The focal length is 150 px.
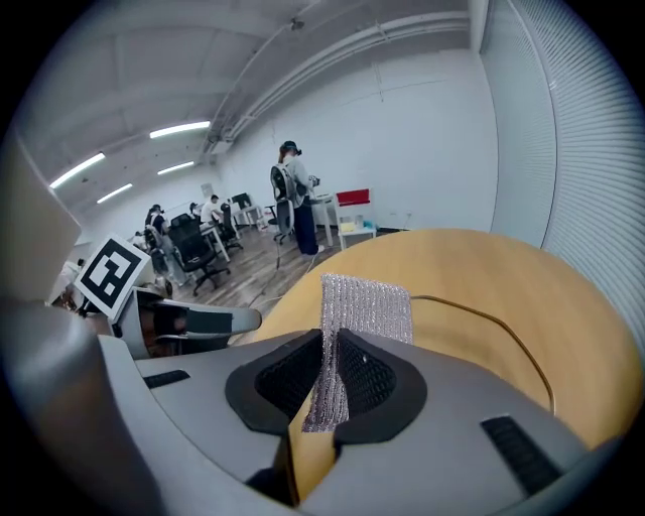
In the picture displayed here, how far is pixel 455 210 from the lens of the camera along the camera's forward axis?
5.259 ft

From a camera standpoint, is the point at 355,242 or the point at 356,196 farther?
the point at 355,242

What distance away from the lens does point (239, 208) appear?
3.837 meters

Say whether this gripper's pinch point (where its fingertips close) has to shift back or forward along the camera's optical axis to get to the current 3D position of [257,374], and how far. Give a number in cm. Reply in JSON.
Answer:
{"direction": "back", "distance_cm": 5.4}

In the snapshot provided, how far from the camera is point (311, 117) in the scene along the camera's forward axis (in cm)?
212.6

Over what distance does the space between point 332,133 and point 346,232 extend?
187.6cm

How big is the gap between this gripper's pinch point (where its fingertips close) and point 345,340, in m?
0.022

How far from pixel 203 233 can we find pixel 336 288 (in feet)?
9.332

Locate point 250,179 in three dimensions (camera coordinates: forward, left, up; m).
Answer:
(3.829, 2.309, 2.191)

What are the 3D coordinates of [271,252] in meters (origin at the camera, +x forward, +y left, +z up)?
(2.550, 1.026, 0.057)

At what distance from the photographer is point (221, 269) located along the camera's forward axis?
212.0 cm

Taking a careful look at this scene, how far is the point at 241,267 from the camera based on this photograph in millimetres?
2228

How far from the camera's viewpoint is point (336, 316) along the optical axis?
4.51 inches

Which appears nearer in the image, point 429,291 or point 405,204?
point 429,291

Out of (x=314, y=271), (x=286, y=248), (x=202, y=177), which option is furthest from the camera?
(x=202, y=177)

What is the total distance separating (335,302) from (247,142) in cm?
494.0

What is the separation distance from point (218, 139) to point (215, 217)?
2.204 metres

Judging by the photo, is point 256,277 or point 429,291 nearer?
point 429,291

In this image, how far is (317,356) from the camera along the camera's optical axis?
9.8 cm

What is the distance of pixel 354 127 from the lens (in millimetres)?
1876

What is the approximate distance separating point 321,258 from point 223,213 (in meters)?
2.619

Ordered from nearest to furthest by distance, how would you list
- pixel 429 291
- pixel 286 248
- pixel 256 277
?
1. pixel 429 291
2. pixel 256 277
3. pixel 286 248

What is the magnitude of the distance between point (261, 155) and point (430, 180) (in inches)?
145.90

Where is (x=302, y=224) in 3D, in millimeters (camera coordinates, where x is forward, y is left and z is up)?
(1916, 355, 406)

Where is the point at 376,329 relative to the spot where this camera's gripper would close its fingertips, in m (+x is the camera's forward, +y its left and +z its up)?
(0.003, -0.043, -0.004)

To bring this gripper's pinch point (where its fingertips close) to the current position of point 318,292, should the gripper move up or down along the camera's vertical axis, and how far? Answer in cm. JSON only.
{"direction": "down", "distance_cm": 3.4}

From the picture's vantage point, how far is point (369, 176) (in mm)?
2129
